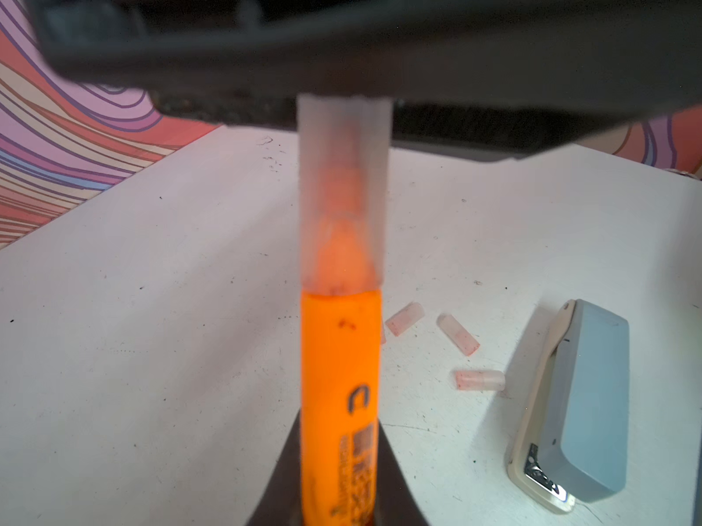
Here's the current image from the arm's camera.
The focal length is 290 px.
- What's the distance to the surface at x=129, y=444 from the camera position? Answer in inches. Tell me briefly.
- It's roughly 9.4 inches from the lens.
- Please tell me whether the surface at x=18, y=255 or the surface at x=135, y=366 is farther from the camera. Tell me briefly.
- The surface at x=18, y=255 sits farther back.
- Depth of the surface at x=560, y=481 from the viewer? Answer in inches. Tell me briefly.
- About 7.4 inches.
- Which is farther out, the surface at x=437, y=402 or the surface at x=11, y=84? Tell me briefly.
- I'd go with the surface at x=11, y=84.
- The surface at x=144, y=467: less than 20 inches from camera?
- yes
- Find the real distance, not the image one, between the surface at x=144, y=467 and the surface at x=437, y=402. Answer in inches. Tell me briefly.
- 9.6 inches or so.
